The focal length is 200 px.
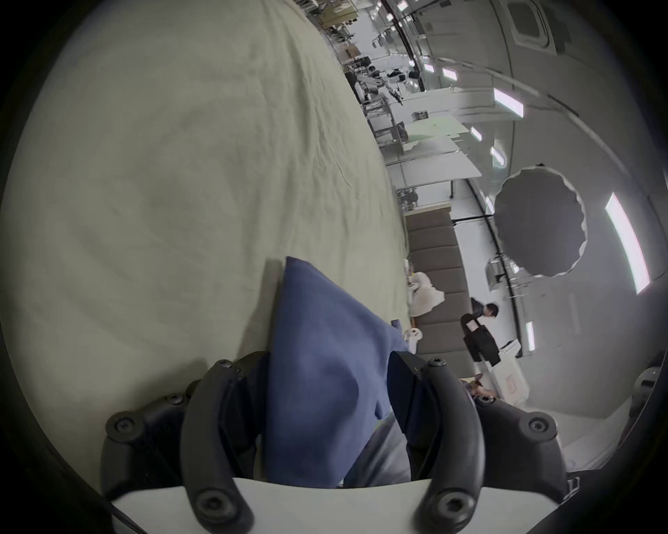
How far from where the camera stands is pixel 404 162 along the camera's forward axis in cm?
312.2

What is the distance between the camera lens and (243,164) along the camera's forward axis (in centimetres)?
10.0

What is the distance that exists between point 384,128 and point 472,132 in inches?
152.95

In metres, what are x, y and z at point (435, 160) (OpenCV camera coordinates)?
(1.723, -1.833, 2.785)

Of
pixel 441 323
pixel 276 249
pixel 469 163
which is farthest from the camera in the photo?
pixel 469 163

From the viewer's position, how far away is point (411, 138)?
120.66 inches

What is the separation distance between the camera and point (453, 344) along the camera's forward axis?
88.1 cm

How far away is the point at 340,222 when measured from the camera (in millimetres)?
230

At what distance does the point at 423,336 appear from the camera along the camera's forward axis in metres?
0.973

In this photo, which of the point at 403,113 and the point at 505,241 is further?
the point at 403,113

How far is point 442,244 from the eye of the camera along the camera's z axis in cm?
115.3

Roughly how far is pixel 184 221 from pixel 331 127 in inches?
11.30

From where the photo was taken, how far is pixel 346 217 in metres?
0.252

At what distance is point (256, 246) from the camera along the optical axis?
0.349ft

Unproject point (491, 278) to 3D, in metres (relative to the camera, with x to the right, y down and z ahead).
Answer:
(5.169, 0.356, 5.171)

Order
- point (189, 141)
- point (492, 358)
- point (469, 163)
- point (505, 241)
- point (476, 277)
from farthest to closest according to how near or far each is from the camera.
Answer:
point (476, 277)
point (469, 163)
point (505, 241)
point (492, 358)
point (189, 141)

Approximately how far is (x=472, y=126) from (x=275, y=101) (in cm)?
773.5

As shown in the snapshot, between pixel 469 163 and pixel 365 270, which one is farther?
pixel 469 163

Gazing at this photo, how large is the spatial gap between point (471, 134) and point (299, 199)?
7912mm

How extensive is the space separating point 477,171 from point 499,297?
4.930 meters

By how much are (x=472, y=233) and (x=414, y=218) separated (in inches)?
283.02

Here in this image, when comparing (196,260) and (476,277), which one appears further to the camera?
(476,277)

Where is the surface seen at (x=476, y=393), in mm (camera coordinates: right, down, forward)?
(275, 244, 264)
